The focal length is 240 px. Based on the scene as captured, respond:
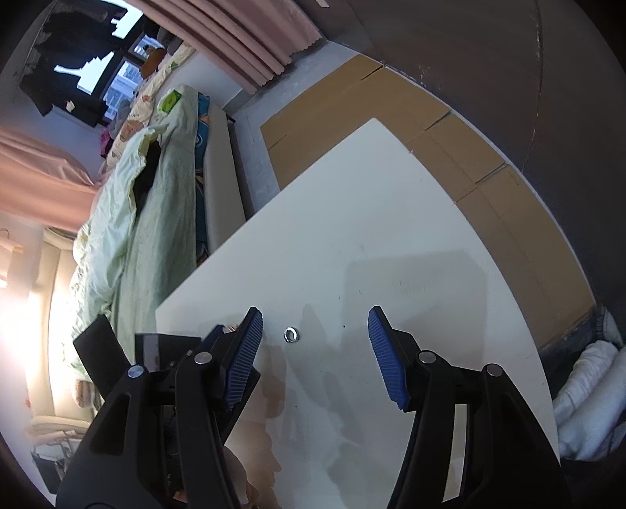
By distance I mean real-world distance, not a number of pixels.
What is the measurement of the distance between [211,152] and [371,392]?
3.354ft

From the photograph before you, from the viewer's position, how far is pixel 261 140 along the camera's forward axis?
3.755 ft

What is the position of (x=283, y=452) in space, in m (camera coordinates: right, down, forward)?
(-0.027, 0.186, 0.163)

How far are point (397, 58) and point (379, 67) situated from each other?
194mm

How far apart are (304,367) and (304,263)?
8.8cm

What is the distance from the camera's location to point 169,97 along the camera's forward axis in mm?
877

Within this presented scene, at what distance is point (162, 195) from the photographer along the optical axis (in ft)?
1.833

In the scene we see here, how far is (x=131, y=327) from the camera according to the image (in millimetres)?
446

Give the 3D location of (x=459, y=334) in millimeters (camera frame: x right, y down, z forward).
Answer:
(90, 52, 123)

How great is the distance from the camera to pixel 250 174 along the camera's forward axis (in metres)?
1.100

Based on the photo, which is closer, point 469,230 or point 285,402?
point 469,230

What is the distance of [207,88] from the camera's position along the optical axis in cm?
122.2

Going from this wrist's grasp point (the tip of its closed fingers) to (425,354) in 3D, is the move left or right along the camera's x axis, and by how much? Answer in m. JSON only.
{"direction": "right", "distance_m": 0.041}

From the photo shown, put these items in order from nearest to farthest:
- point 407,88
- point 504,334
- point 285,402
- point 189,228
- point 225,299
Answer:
point 504,334 → point 285,402 → point 225,299 → point 189,228 → point 407,88

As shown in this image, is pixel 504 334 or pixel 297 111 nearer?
pixel 504 334

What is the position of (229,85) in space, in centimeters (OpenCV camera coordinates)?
(-56.6, -110.9, 126.2)

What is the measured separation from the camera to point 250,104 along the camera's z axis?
1.376 m

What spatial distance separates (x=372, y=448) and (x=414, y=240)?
0.156 m

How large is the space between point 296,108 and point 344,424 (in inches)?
49.10

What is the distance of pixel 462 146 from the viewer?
22.37 inches

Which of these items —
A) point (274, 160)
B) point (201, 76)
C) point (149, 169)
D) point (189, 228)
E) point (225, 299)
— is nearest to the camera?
point (225, 299)

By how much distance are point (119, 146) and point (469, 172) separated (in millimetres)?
2093

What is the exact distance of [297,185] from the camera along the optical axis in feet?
0.765

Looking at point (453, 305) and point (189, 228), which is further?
point (189, 228)

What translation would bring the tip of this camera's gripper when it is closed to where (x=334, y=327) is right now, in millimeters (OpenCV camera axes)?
(15, 21, 45)

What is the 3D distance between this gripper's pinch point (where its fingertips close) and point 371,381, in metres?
0.069

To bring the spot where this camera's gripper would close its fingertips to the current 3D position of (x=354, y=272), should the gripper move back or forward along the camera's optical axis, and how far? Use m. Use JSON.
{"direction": "forward", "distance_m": 0.047}
